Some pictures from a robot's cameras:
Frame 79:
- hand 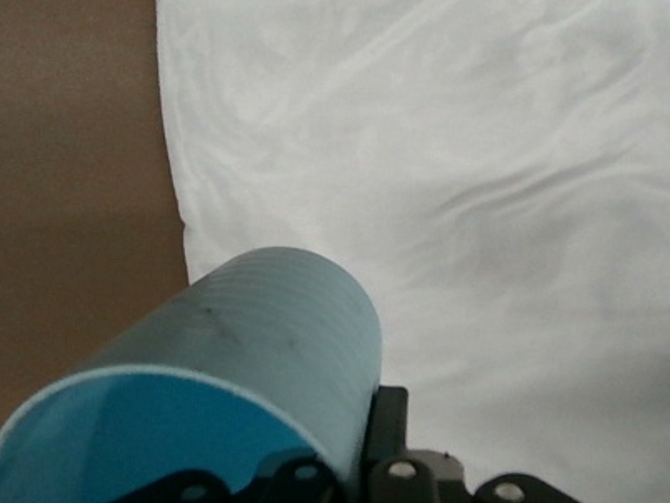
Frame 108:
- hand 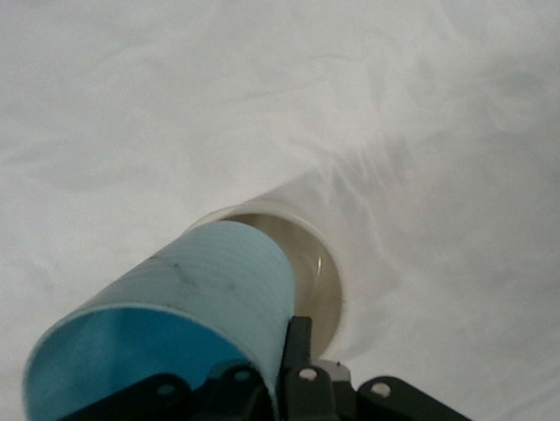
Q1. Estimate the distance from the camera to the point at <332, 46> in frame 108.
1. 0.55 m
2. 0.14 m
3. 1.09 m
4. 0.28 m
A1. 4.

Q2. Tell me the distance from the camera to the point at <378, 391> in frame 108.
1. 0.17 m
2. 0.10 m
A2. 2.

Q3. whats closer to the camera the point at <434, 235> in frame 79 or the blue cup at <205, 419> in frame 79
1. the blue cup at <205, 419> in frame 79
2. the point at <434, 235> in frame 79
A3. 1.

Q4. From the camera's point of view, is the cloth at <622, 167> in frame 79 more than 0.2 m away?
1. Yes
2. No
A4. 1.

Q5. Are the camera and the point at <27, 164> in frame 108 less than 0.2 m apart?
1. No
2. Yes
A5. 1.

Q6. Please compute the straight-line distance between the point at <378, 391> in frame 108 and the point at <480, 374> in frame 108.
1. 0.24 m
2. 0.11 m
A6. 1.

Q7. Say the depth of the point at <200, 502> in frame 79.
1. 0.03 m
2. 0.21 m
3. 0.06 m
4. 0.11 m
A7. 4.

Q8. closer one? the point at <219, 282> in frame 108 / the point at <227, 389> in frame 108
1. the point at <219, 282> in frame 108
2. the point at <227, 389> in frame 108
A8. 2.

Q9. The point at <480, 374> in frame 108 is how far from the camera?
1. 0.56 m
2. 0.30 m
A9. 2.

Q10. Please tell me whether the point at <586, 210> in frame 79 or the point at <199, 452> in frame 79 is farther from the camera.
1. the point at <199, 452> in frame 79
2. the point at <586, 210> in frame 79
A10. 2.

